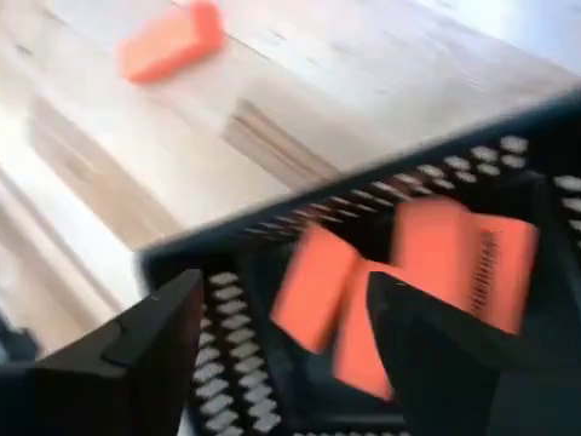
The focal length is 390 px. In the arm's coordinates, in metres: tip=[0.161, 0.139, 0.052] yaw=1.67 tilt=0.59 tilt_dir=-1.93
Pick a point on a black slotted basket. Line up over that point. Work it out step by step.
Black slotted basket: pixel (540, 168)
Where the gripper would land: (335, 258)
Gap right in the picture ≈ 0.061 m
Gap up in the picture ≈ 0.032 m
Picture right, in the arm's axes = (cos(yaw), sin(yaw)) = (cos(1.67), sin(1.67)) = (-0.099, 0.995)
Picture up, in the arm's axes = (-sin(yaw), cos(yaw)) = (-0.995, -0.099)
Move = gap right × picture right + gap up × picture up = 0.061 × (-0.099, 0.995) + 0.032 × (-0.995, -0.099) = (-0.038, 0.058) m
Goal = tip + move = (0.161, 0.139) + (-0.038, 0.058) = (0.123, 0.197) m
Length of the move = √((-0.038)² + 0.058²) = 0.069 m
Already lined up (within 0.02 m)? 0.069 ≥ 0.02, so no
